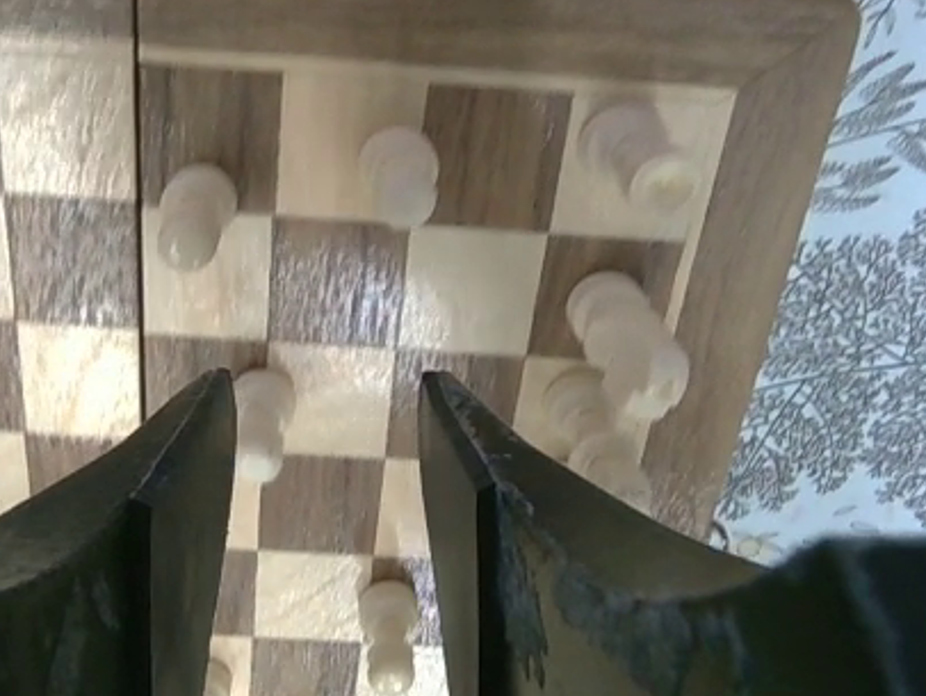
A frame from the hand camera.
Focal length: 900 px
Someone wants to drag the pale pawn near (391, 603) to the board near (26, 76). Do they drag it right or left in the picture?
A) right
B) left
B) left

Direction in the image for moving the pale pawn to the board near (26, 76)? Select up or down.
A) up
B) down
A) up

